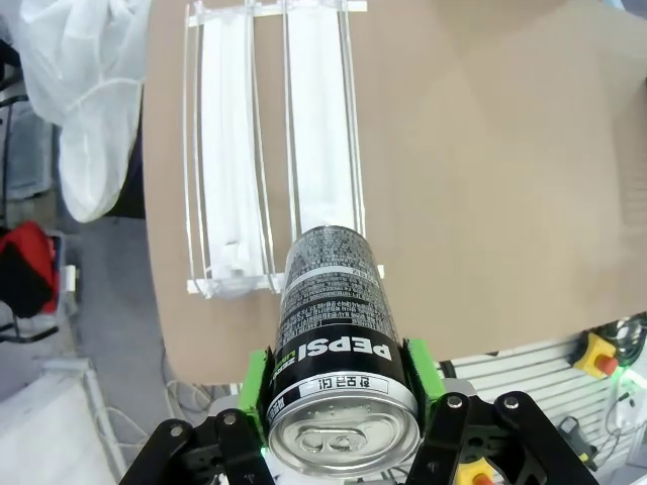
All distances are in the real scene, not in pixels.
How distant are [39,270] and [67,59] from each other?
84.4 cm

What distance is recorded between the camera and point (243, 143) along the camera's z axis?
1.415ft

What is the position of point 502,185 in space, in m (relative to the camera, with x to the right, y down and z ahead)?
(0.242, -0.086, 0.454)

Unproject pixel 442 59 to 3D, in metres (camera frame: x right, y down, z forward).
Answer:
(0.160, -0.258, 0.436)

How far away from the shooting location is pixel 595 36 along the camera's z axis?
17.14 inches

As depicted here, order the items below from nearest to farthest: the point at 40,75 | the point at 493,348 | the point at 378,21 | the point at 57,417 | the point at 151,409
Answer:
the point at 378,21, the point at 493,348, the point at 40,75, the point at 57,417, the point at 151,409

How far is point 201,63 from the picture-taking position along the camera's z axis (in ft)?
1.38

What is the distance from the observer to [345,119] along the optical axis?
43.6cm

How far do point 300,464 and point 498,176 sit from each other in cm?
45.2

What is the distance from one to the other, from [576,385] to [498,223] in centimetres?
49.4

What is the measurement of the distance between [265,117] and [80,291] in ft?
4.55

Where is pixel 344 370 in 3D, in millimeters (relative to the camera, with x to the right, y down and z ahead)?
(6, 37, 109)

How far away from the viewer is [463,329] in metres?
0.47

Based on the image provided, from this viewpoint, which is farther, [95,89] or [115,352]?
[115,352]

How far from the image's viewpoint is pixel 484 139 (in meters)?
0.45

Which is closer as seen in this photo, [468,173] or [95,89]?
[468,173]

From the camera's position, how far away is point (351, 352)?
116mm

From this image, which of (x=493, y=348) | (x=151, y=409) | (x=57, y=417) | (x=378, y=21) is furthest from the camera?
(x=151, y=409)

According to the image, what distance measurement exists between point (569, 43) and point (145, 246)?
1.47m

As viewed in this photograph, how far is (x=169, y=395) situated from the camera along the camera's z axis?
1389 mm

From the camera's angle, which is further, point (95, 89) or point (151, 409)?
point (151, 409)

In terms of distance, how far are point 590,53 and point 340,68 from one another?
44.3 cm

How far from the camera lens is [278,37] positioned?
0.42 metres
